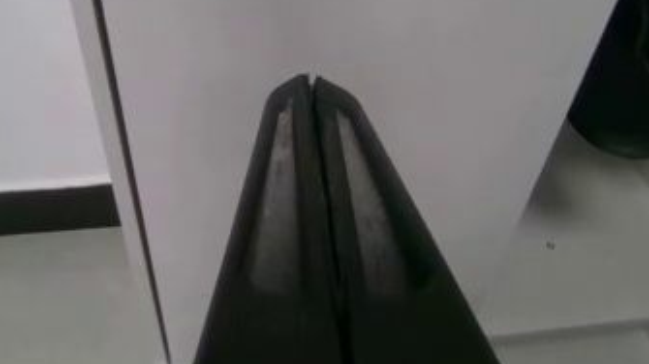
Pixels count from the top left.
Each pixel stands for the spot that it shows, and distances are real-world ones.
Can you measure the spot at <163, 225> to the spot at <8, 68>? 12.7 inches
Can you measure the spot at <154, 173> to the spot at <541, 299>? 14.7 inches
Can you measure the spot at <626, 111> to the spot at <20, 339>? 22.3 inches
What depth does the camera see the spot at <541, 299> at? 21.5 inches
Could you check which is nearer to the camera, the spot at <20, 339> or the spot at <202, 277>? The spot at <202, 277>
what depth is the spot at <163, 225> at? 12.6 inches
